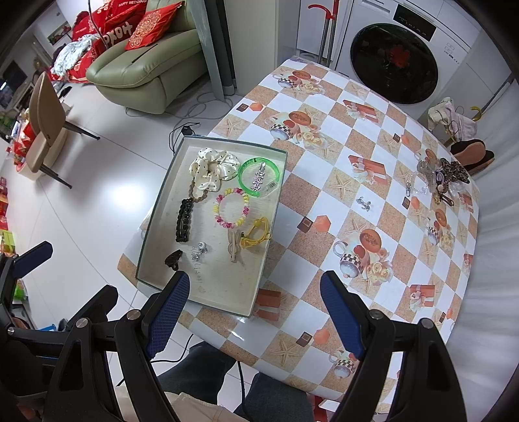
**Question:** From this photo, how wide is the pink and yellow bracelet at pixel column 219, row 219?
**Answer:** 6.4 cm.

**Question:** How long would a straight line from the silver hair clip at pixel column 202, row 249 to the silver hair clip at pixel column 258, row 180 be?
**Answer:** 15.9 cm.

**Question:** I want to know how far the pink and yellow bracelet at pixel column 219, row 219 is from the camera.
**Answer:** 34.6 cm.

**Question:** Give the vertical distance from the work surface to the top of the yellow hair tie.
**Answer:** 3.9 cm.

